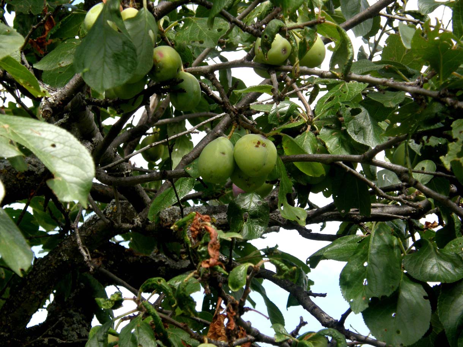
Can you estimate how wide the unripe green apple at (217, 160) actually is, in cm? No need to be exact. 4
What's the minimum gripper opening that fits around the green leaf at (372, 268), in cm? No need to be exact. 5
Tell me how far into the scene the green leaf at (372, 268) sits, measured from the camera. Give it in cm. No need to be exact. 62
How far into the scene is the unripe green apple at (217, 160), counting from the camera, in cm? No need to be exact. 57
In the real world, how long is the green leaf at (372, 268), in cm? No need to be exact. 8
